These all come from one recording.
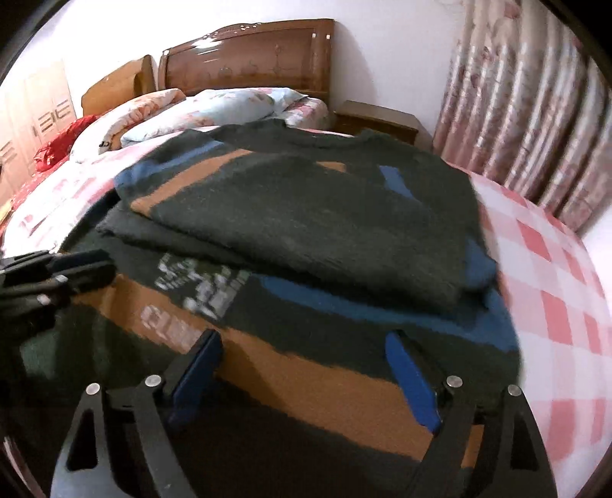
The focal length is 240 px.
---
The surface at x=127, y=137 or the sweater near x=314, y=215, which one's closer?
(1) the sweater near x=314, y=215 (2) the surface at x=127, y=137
1

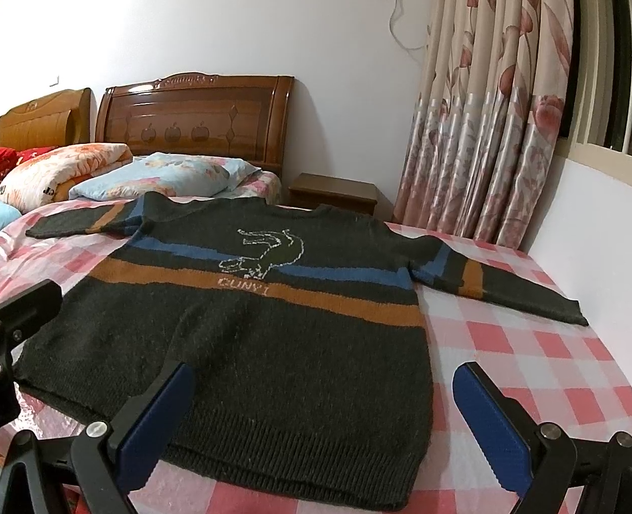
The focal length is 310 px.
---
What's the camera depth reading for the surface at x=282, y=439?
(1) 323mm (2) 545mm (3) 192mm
3

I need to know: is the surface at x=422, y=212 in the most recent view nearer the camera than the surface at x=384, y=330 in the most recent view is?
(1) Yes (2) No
2

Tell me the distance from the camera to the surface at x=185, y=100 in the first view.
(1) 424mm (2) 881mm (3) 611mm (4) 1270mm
2

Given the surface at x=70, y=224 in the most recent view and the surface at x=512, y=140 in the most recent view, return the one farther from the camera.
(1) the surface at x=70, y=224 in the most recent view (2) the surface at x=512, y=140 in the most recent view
2

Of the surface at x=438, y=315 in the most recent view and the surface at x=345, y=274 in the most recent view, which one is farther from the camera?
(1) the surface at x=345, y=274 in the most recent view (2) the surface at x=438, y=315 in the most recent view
1

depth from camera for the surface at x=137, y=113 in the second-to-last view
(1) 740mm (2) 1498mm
1

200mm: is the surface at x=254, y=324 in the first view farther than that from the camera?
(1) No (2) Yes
1

